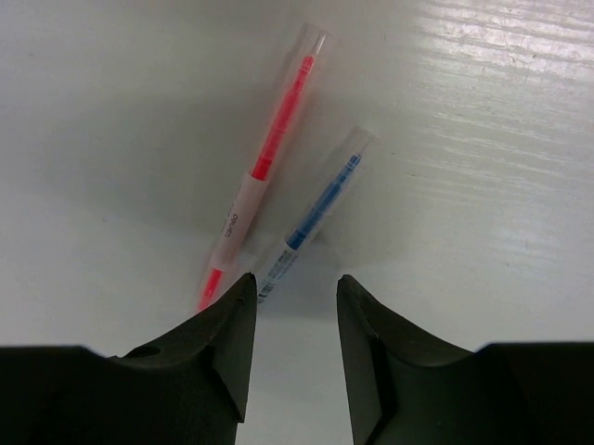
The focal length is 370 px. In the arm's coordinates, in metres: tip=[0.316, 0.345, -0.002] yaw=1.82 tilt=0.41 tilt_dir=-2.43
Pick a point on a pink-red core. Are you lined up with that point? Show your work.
Pink-red core: pixel (271, 153)
Going straight down, the gripper lands at: (302, 263)
Gap right in the picture ≈ -0.011 m
Gap up in the picture ≈ 0.049 m
Picture right, in the arm's axes = (cos(yaw), sin(yaw)) = (cos(1.82), sin(1.82)) = (-0.247, 0.969)
Picture up, in the arm's axes = (-sin(yaw), cos(yaw)) = (-0.969, -0.247)
Move = gap right × picture right + gap up × picture up = -0.011 × (-0.247, 0.969) + 0.049 × (-0.969, -0.247) = (-0.045, -0.023) m
Goal = tip + move = (0.316, 0.345) + (-0.045, -0.023) = (0.271, 0.322) m
Length of the move = √((-0.045)² + (-0.023)²) = 0.051 m
Lined up (within 0.02 m)? 0.051 ≥ 0.02, so no
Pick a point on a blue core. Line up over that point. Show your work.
Blue core: pixel (320, 209)
Going straight down, the gripper lands at: (302, 263)
Gap right in the picture ≈ 0.007 m
Gap up in the picture ≈ 0.028 m
Picture right, in the arm's axes = (cos(yaw), sin(yaw)) = (cos(1.82), sin(1.82)) = (-0.247, 0.969)
Picture up, in the arm's axes = (-sin(yaw), cos(yaw)) = (-0.969, -0.247)
Move = gap right × picture right + gap up × picture up = 0.007 × (-0.247, 0.969) + 0.028 × (-0.969, -0.247) = (-0.029, 0.000) m
Goal = tip + move = (0.316, 0.345) + (-0.029, 0.000) = (0.287, 0.345) m
Length of the move = √((-0.029)² + 0.000²) = 0.029 m
Lined up to begin with (within 0.02 m)? 0.029 ≥ 0.02, so no
